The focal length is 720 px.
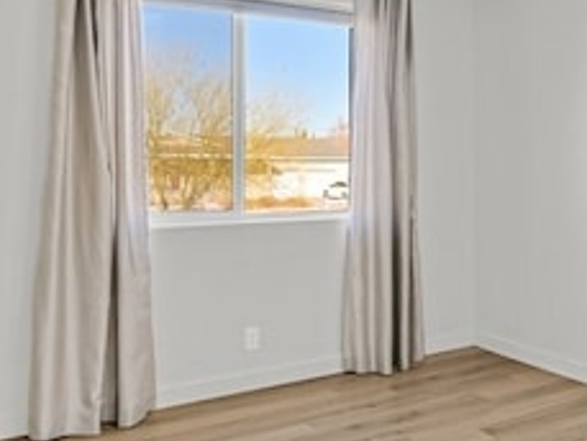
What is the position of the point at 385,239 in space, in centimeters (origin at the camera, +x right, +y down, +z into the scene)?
(58, 11, 426)

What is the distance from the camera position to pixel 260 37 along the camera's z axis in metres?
4.04

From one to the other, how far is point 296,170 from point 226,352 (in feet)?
3.58

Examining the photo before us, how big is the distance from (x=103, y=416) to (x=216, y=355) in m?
0.62

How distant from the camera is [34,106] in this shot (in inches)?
137

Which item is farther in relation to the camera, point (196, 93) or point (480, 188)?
point (480, 188)

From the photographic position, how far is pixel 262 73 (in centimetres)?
408

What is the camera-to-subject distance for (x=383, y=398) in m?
3.83

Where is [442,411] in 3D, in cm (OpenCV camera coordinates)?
(76, 95, 358)

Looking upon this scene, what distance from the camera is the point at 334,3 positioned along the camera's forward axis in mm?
4108

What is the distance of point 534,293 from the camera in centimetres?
426

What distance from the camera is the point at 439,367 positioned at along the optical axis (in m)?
4.33

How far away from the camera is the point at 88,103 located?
346cm

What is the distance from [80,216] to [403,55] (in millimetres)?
2074

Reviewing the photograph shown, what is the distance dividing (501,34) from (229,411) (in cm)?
279

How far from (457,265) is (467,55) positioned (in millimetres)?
1410

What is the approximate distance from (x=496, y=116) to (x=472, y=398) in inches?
71.5

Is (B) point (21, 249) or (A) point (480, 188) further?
(A) point (480, 188)

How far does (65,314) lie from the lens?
11.4 ft

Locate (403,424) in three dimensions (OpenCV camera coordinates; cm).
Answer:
(55, 96, 344)
